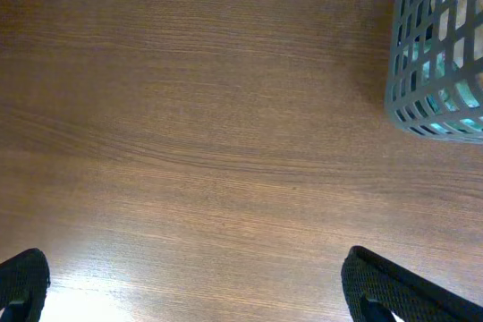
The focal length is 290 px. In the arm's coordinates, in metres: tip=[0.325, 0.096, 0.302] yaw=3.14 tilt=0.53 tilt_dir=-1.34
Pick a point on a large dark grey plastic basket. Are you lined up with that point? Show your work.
Large dark grey plastic basket: pixel (437, 103)
Going straight down, the gripper lands at: (232, 199)
Error right in the picture: about 0.183 m
Error up in the picture: about 0.096 m
Picture right, in the arm's axes = (cos(yaw), sin(yaw)) = (cos(3.14), sin(3.14)) = (-1.000, 0.002)
Picture up, in the arm's axes = (-sin(yaw), cos(yaw)) = (-0.002, -1.000)
Move = error right * picture right + error up * picture up = 0.183 * (-1.000, 0.002) + 0.096 * (-0.002, -1.000) = (-0.183, -0.096) m
Goal = tip + move = (0.325, 0.096) + (-0.183, -0.096) = (0.142, 0.000) m
Length of the move = sqrt((-0.183)^2 + (-0.096)^2) = 0.207 m
Lined up (within 0.02 m)? 0.207 >= 0.02, so no
